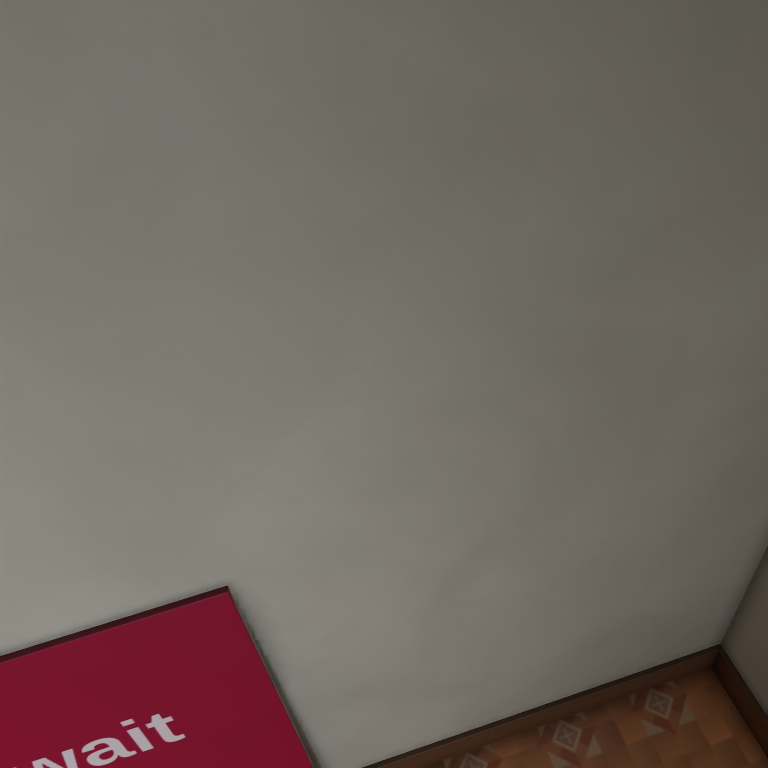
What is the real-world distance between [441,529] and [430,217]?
48.2cm

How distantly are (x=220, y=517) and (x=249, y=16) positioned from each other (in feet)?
1.752

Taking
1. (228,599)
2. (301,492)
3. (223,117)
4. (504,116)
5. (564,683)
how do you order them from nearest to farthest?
(223,117) < (504,116) < (301,492) < (228,599) < (564,683)

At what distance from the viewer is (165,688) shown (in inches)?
38.76

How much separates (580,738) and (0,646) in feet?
3.985

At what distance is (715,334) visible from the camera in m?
0.842

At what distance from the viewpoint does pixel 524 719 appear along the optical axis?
1528mm

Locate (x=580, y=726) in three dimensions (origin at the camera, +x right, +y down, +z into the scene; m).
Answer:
(0.432, 0.753, 1.577)

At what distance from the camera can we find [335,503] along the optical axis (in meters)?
0.862

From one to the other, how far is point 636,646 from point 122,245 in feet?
4.290

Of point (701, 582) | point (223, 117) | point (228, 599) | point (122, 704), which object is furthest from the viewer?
point (701, 582)

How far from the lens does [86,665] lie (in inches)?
36.11

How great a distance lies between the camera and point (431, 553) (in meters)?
0.998

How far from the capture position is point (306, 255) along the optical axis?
61.6 cm

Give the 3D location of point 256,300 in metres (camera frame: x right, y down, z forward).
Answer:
(-0.113, -0.074, 0.634)

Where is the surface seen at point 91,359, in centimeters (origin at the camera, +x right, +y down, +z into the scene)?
(-25.6, -2.1, 62.8)

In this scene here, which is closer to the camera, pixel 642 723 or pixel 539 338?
pixel 539 338

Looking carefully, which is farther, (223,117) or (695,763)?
(695,763)

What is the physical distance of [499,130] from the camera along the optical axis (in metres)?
0.586

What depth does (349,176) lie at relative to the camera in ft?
1.894

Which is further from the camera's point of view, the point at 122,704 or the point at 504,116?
the point at 122,704

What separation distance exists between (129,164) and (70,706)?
2.516ft

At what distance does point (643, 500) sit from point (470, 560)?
0.272 metres
